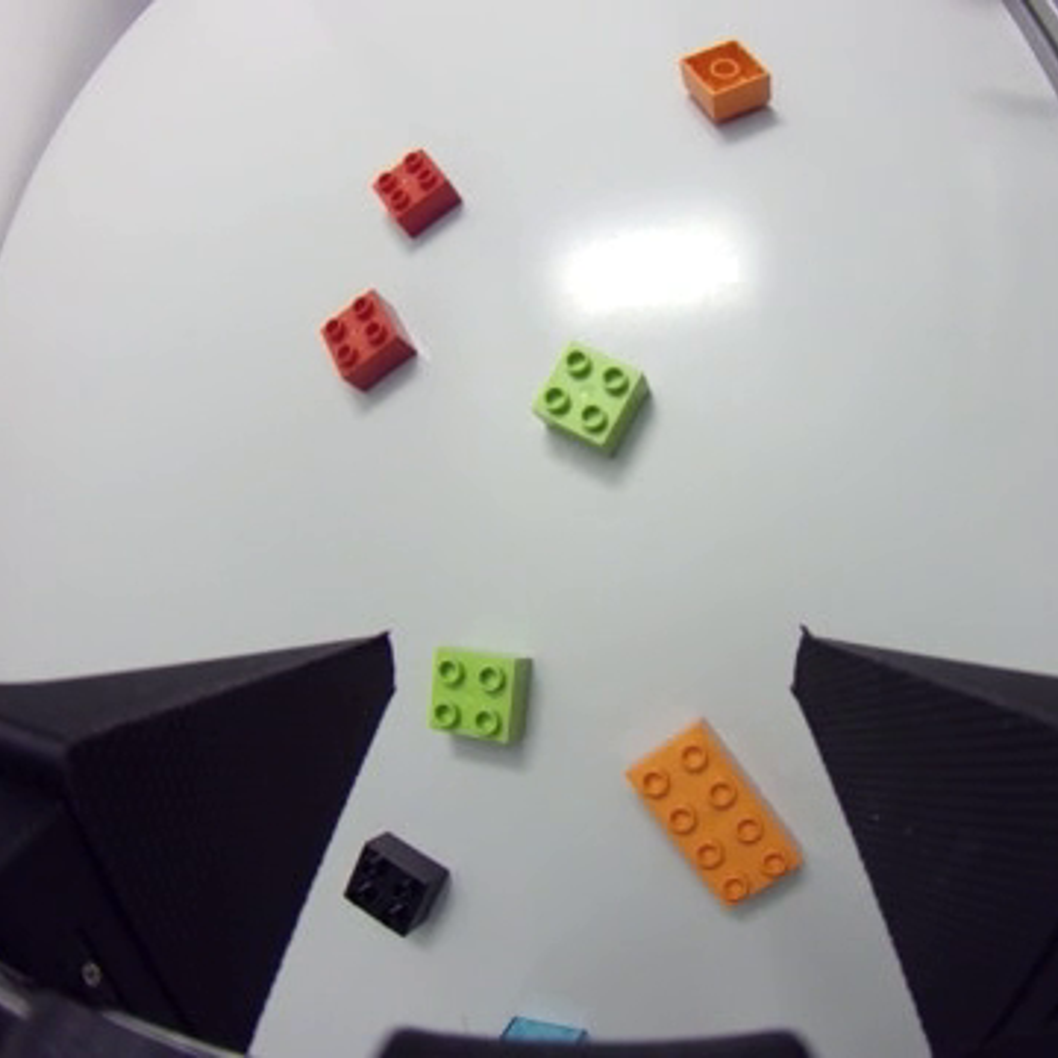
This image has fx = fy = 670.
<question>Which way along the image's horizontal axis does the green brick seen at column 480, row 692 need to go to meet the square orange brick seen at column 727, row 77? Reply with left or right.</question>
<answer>right</answer>
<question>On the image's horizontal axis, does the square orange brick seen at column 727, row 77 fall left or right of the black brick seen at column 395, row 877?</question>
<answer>right</answer>
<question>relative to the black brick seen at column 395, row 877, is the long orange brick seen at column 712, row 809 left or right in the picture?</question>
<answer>right</answer>
